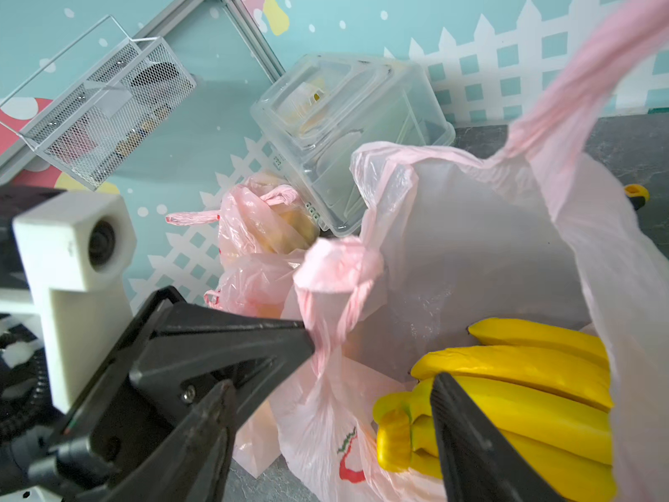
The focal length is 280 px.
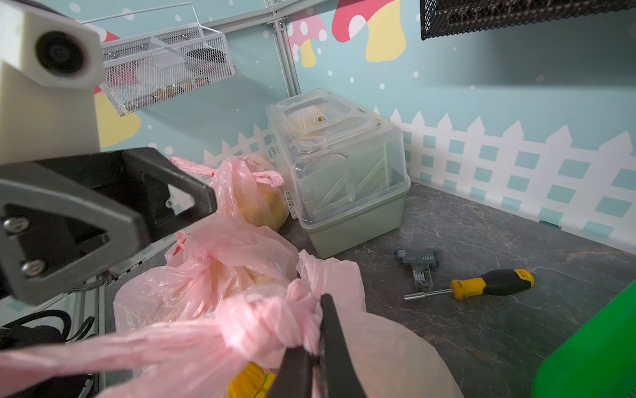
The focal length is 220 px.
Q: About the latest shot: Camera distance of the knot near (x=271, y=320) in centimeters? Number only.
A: 6.1
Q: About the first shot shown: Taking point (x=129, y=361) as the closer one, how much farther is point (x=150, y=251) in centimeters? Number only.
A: 51.3
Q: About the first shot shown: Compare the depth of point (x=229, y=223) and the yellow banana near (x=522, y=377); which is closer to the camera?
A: yellow banana near (x=522, y=377)
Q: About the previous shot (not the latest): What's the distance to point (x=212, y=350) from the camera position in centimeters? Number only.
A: 13.7
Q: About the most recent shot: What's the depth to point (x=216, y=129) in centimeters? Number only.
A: 68.6
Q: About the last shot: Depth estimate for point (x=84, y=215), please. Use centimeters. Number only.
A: 10.4
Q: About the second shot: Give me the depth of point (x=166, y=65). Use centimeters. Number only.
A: 43.8
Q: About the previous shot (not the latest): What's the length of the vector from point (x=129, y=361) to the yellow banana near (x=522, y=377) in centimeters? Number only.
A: 24.8
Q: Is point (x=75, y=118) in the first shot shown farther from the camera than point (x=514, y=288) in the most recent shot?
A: yes
